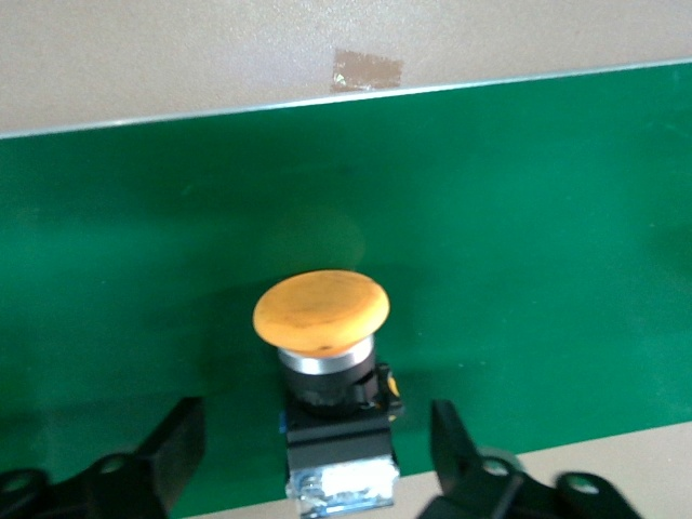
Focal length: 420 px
Q: Give me the range from the camera to the yellow-orange button at pixel 321,311.
[1] 124 mm
[2] 221 mm
[3] 70 mm
[4] 393 mm
A: [1] 124 mm
Q: Give me the range from the camera to pixel 329,358.
[1] 129 mm
[2] 88 mm
A: [1] 129 mm
Q: Give me the range from the camera to pixel 510,29.
[1] 54 mm
[2] 98 mm
[3] 177 mm
[4] 30 mm
A: [3] 177 mm
Q: Give me the range from the camera to pixel 31,360.
[1] 129 mm
[2] 278 mm
A: [1] 129 mm
Q: Give me the range from the camera to pixel 34,125.
[1] 93 mm
[2] 51 mm
[3] 301 mm
[4] 167 mm
A: [4] 167 mm
Q: Give me the range from the camera to pixel 119,461.
[1] 109 mm
[2] 317 mm
[3] 64 mm
[4] 186 mm
A: [1] 109 mm
